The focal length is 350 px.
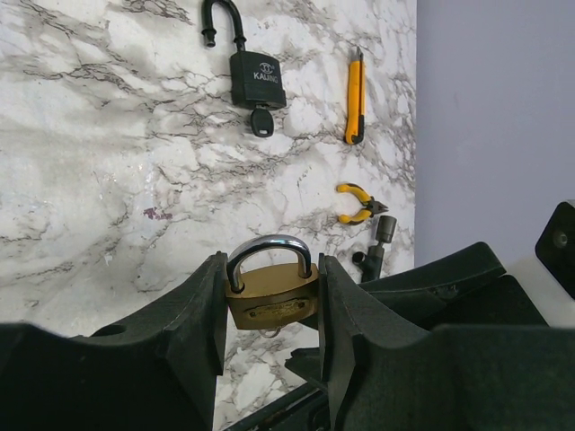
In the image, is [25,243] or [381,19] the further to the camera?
[381,19]

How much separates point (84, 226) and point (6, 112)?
81 millimetres

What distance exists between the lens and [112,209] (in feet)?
0.838

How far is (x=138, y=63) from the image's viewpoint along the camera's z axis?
26.9 cm

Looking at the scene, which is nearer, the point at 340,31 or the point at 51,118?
the point at 51,118

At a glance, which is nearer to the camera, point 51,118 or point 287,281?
point 287,281

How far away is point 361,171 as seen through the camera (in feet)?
1.807

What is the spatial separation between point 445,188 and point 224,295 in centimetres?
69.2

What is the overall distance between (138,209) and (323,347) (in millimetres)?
212

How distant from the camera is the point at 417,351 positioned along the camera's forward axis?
0.040 m

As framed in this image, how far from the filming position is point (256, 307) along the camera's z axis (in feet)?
0.438

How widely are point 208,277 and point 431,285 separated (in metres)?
0.133

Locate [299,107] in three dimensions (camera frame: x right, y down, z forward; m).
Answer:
(0.011, -0.136, 0.426)

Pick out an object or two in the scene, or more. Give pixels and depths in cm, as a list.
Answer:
- yellow utility knife (355, 98): 50.8 cm
- black padlock (259, 80): 33.5 cm
- small brass padlock (269, 300): 13.2 cm

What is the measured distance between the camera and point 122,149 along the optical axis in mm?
260

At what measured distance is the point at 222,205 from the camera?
336 mm

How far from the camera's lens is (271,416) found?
39.5 cm

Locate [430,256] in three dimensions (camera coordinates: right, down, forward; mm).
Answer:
(293, 76, 734)
